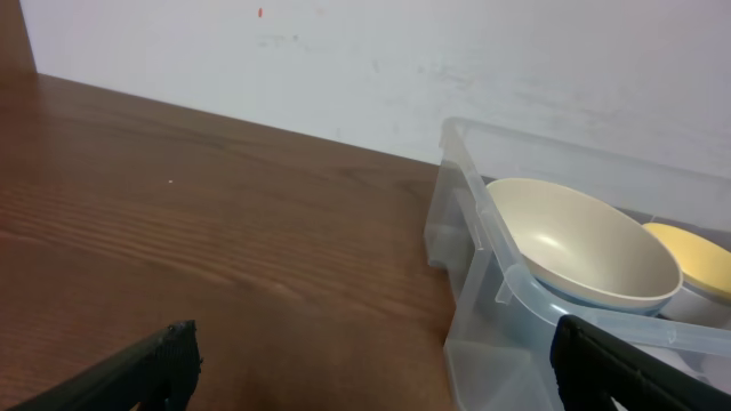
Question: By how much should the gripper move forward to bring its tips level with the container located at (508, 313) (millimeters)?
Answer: I'd say 86 millimeters.

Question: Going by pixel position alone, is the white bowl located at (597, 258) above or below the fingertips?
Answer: The white bowl located at (597, 258) appears above the fingertips in the picture.

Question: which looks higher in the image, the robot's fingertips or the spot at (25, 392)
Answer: In the image, the robot's fingertips appear higher than the spot at (25, 392).

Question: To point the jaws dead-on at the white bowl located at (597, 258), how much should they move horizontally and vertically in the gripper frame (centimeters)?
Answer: Go 22.9 centimeters right and 13.5 centimeters down.

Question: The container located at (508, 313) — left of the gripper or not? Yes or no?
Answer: No.

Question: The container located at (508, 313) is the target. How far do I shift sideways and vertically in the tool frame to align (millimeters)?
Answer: It's 78 millimeters right and 70 millimeters down.

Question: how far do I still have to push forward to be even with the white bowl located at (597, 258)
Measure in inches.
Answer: The white bowl located at (597, 258): 9.3 inches.

